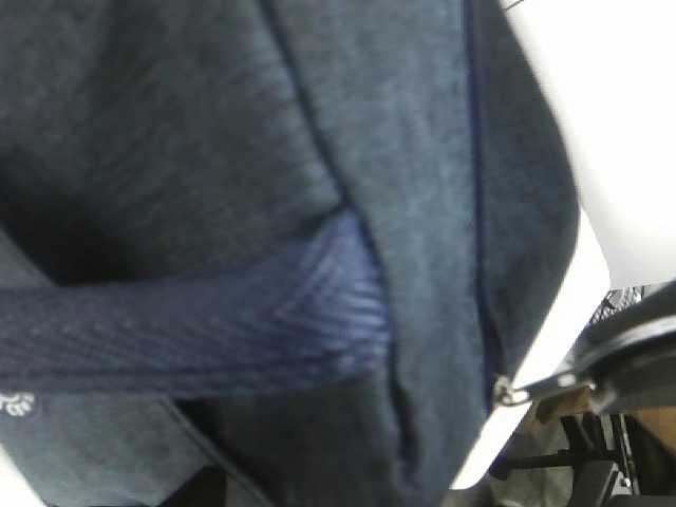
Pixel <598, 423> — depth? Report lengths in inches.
38.2 inches
